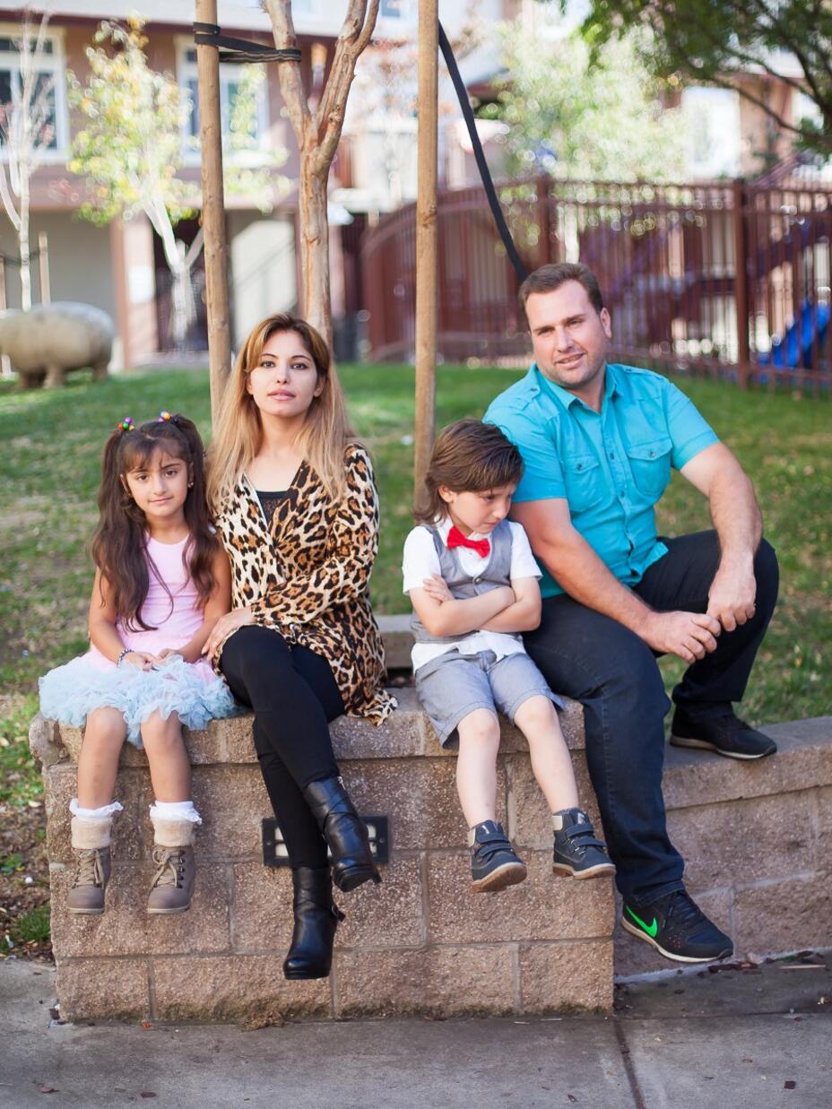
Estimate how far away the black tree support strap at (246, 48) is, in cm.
394.5
